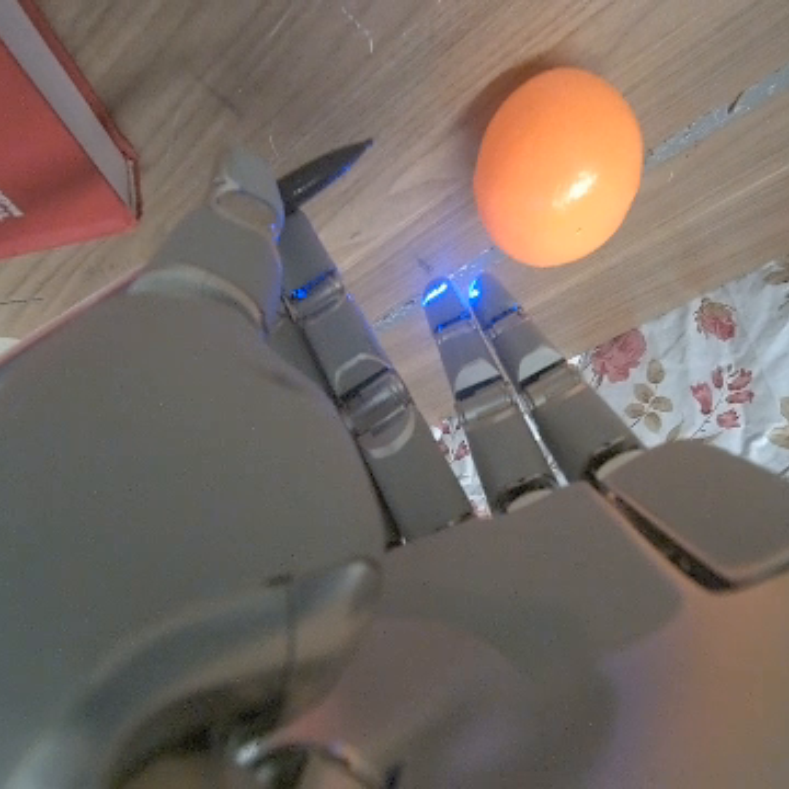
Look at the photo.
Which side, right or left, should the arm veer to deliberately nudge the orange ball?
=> right
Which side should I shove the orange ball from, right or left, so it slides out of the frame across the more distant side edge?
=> right
